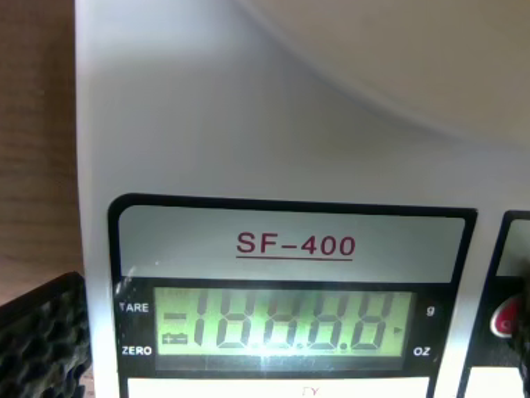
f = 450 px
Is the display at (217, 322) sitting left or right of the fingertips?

Left!

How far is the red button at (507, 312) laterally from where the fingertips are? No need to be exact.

Best guess: 4 cm to the right.

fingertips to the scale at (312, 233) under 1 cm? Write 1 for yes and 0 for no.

0

